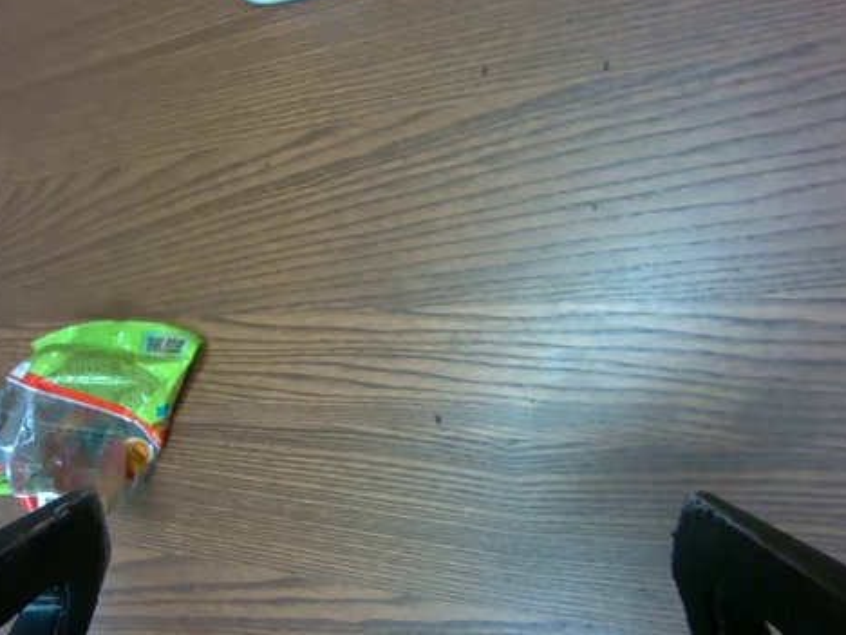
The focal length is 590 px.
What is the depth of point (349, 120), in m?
0.37
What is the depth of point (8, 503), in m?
0.47
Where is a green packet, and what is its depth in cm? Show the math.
Position in the image: (76, 424)
Edge pixels: (6, 381), (163, 443)
Apparent span = sqrt((163 - 6)**2 + (443 - 381)**2) = 169 px
Actual span ~ 10.5 cm
Distance from the camera = focal length * actual span / apparent span = 590 * 10.5 / 169 = 36.7 cm
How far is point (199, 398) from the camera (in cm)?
40.1
